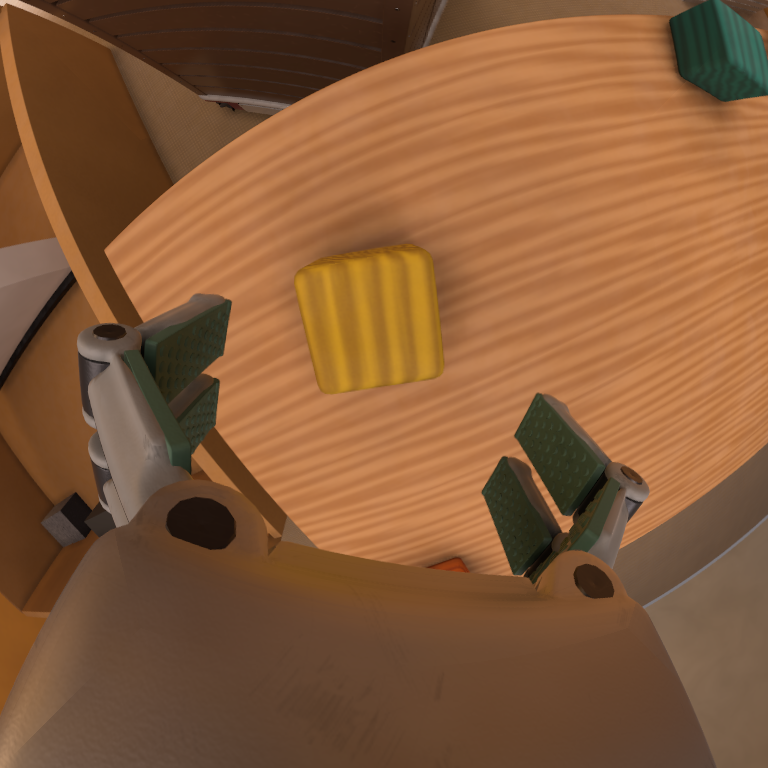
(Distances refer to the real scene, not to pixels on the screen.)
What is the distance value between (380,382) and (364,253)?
3.14 inches

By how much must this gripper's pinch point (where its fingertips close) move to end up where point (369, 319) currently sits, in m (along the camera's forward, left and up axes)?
(0.070, 0.004, 0.045)

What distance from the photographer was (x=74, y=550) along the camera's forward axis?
114.9 cm

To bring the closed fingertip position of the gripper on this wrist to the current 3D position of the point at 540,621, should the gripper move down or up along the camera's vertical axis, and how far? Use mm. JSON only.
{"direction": "down", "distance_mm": 19}

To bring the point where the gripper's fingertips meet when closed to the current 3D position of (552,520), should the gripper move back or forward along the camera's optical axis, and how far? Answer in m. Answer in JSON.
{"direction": "back", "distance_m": 0.021}

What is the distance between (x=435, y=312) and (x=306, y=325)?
74 mm

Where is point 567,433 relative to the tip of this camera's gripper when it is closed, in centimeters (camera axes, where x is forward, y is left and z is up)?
(-2.5, -6.2, -0.7)

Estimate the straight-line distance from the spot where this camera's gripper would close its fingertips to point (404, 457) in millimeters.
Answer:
217

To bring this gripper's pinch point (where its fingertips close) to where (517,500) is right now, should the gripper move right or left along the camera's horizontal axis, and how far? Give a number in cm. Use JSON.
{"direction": "right", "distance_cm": 5.2}

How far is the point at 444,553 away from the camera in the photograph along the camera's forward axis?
39.9 cm

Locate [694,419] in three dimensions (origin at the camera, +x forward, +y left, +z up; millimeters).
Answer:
(334, -390, -45)

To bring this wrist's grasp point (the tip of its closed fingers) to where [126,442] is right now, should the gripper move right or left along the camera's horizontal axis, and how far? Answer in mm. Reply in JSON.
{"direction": "left", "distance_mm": 36}

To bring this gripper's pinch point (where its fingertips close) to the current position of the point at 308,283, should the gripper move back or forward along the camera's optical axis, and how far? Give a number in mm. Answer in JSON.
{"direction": "forward", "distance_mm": 61}

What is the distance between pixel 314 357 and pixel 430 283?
0.259 ft

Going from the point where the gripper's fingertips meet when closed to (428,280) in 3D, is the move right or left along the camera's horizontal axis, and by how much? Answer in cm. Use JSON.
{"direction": "right", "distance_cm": 2.9}

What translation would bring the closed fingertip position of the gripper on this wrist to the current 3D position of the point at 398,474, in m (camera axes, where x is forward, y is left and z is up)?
(0.215, -0.018, -0.079)

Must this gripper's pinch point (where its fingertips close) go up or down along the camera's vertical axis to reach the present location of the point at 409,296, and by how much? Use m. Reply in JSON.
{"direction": "up", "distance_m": 0.057}

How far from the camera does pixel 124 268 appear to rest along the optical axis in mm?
251

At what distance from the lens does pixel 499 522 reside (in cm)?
12.6

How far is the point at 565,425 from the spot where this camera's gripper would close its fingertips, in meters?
0.067
